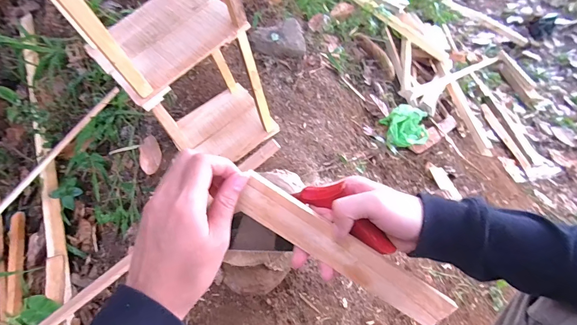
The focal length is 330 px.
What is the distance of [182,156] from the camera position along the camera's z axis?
27.5 cm

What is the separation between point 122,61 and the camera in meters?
0.476

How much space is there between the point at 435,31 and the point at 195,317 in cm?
156.2

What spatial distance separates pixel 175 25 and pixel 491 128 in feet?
4.301

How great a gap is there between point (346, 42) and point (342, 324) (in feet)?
3.177

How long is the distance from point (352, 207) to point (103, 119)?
34.08 inches

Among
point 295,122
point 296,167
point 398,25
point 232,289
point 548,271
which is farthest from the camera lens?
point 398,25

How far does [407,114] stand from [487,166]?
1.172ft

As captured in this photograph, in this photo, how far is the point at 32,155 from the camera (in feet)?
3.678

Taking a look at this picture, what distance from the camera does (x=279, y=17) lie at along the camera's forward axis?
112.0cm

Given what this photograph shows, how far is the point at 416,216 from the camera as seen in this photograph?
283 millimetres

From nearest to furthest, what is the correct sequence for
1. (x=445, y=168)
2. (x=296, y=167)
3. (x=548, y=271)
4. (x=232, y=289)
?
(x=548, y=271)
(x=232, y=289)
(x=296, y=167)
(x=445, y=168)

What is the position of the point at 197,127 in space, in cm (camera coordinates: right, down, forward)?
(-24.8, -9.6, 89.4)

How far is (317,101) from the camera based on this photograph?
1006mm

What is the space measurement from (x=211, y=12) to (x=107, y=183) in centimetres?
56.3

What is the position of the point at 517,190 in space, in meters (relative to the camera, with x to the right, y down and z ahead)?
(0.786, 0.095, 1.127)

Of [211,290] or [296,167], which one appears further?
[296,167]

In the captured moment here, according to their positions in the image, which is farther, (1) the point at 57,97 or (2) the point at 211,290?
(1) the point at 57,97

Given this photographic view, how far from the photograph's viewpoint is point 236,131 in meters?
0.876

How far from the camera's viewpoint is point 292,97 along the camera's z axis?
98.7 cm

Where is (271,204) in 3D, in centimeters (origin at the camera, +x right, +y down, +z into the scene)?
(-1.6, 3.9, 30.6)

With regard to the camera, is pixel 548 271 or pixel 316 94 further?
pixel 316 94

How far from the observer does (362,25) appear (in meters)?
1.333
